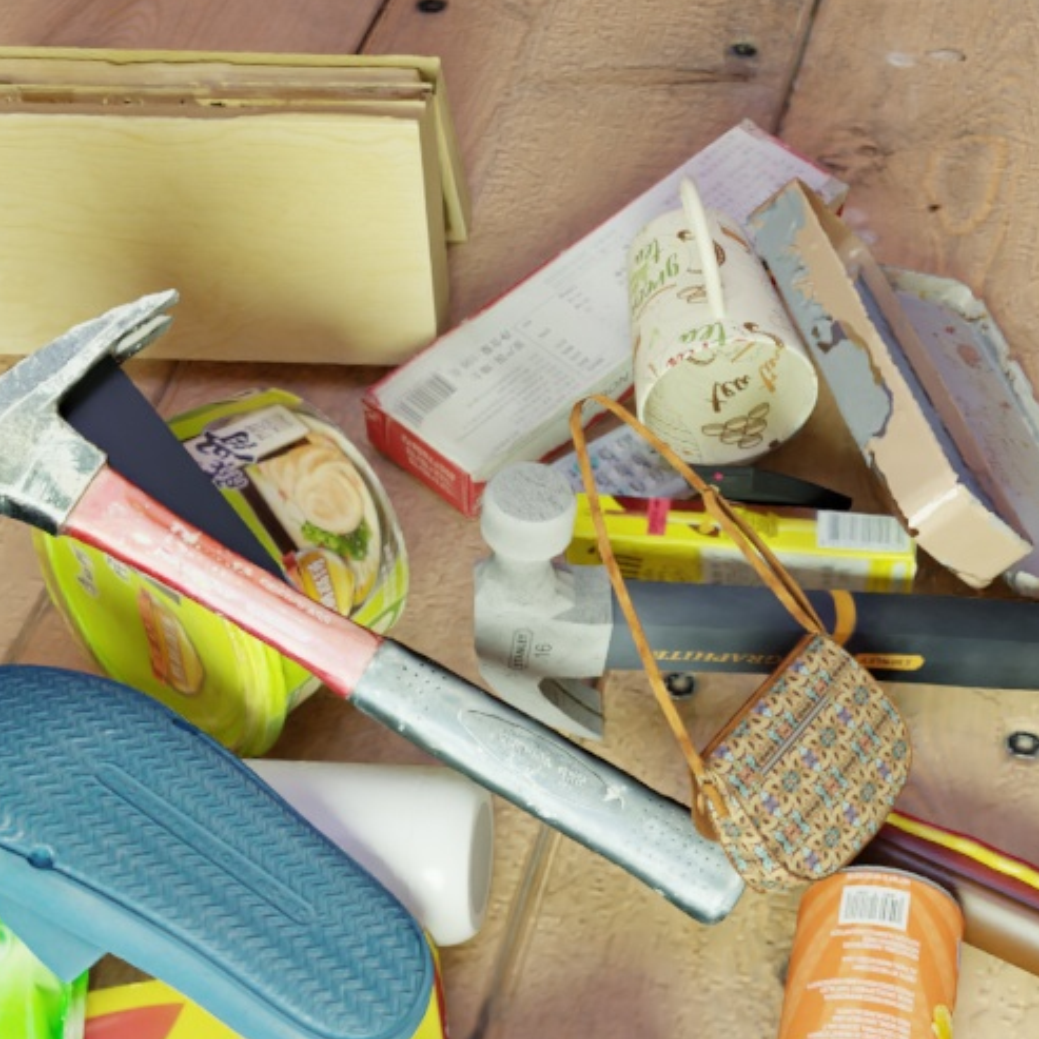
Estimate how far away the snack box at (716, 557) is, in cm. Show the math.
Opposite edges: (570, 535), (916, 555)
Actual span ~ 15.0 cm
Apparent span = sqrt((916 - 570)**2 + (555 - 535)**2) = 347 px
Focal length ~ 1930 px
Depth = focal length * actual span / apparent span = 1930 * 15.0 / 347 = 83.4 cm
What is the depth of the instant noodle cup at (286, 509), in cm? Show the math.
Opposite edges: (105, 674), (346, 435)
Actual span ~ 13.9 cm
Apparent span = sqrt((346 - 105)**2 + (674 - 435)**2) = 339 px
Depth = focal length * actual span / apparent span = 1930 * 13.9 / 339 = 79.1 cm
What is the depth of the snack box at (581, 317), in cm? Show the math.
Opposite edges: (399, 468), (802, 157)
Actual span ~ 25.1 cm
Apparent span = sqrt((802 - 399)**2 + (468 - 157)**2) = 509 px
Depth = focal length * actual span / apparent span = 1930 * 25.1 / 509 = 95.2 cm
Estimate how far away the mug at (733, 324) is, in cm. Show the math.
Opposite edges: (644, 225), (765, 455)
Actual span ~ 11.6 cm
Apparent span = sqrt((765 - 644)**2 + (455 - 225)**2) = 260 px
Depth = focal length * actual span / apparent span = 1930 * 11.6 / 260 = 86.1 cm
